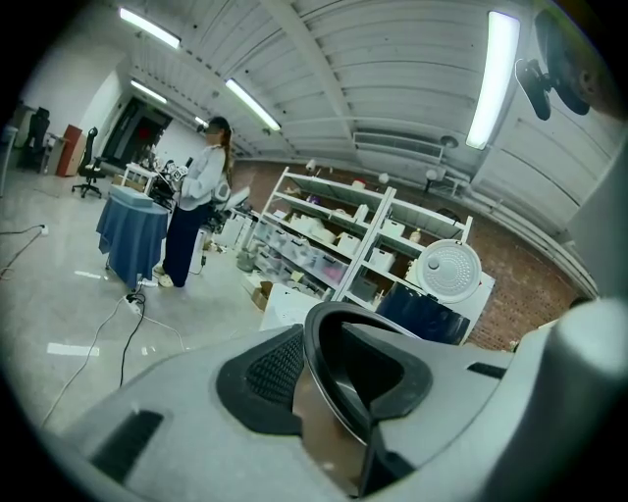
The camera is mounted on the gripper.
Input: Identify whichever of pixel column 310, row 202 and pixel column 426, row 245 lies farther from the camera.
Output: pixel column 310, row 202
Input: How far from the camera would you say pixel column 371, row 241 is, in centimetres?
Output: 168cm
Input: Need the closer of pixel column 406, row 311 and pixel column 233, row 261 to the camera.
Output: pixel column 406, row 311
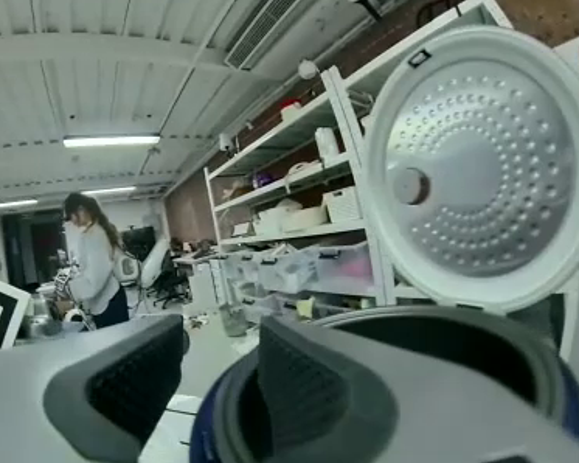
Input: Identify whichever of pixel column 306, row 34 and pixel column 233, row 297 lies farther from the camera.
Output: pixel column 233, row 297
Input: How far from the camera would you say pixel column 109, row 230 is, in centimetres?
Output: 124cm
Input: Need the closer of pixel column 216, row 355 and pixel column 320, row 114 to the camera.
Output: pixel column 320, row 114
